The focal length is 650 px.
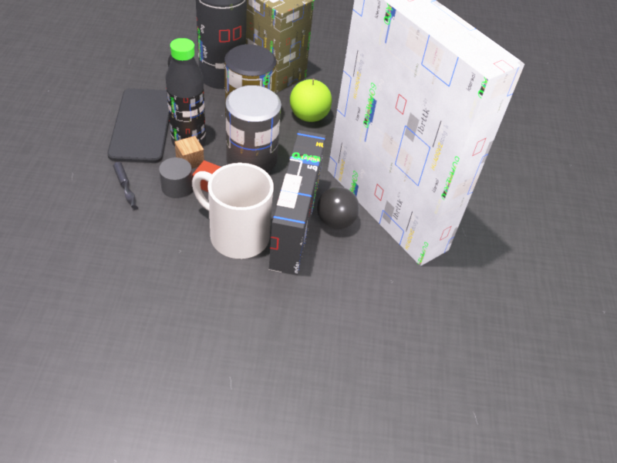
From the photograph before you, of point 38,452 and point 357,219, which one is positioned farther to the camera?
point 357,219

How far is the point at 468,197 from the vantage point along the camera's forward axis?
787 mm

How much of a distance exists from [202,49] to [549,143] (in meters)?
0.570

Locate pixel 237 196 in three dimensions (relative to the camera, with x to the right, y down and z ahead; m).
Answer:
(-0.094, -0.046, 0.847)

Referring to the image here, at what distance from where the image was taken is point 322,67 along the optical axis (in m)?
1.111

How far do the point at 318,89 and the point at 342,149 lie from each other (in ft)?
0.450

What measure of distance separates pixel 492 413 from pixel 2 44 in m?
0.947

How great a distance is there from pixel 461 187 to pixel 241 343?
31.5cm

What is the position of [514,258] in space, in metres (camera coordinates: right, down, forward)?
(0.278, 0.036, 0.870)

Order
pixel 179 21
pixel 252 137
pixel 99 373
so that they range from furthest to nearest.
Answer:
pixel 179 21, pixel 252 137, pixel 99 373

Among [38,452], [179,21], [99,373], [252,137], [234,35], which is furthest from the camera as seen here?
[179,21]

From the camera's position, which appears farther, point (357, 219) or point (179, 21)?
point (179, 21)

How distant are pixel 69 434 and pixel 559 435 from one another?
52.4 centimetres

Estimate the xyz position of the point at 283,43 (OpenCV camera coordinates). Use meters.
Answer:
(-0.038, -0.288, 0.989)

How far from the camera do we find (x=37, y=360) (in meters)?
0.712

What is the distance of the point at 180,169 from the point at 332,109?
0.292 metres

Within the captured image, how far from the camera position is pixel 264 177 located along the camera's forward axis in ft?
2.639

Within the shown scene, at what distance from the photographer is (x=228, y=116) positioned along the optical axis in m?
0.859

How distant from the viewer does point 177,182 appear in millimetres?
862

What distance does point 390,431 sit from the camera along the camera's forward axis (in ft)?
2.281

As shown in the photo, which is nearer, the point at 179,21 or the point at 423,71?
the point at 423,71

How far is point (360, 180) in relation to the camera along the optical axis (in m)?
0.884

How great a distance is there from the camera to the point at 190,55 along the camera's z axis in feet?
2.757
